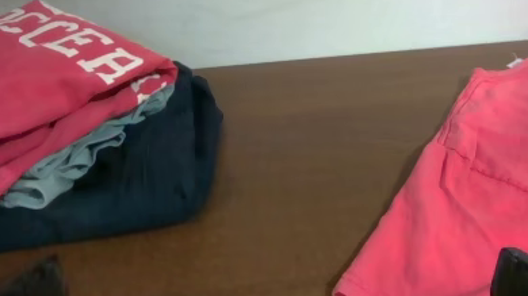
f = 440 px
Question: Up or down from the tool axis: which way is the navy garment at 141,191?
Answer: down

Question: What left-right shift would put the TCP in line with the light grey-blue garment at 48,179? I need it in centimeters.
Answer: left 17.0

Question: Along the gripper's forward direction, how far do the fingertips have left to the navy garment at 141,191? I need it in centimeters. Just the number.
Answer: 20.6

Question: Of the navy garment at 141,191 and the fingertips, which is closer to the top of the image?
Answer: the navy garment at 141,191

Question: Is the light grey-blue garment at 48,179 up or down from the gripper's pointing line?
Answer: down

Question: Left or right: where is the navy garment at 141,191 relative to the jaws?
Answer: left

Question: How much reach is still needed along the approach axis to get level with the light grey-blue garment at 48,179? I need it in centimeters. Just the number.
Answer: 19.5

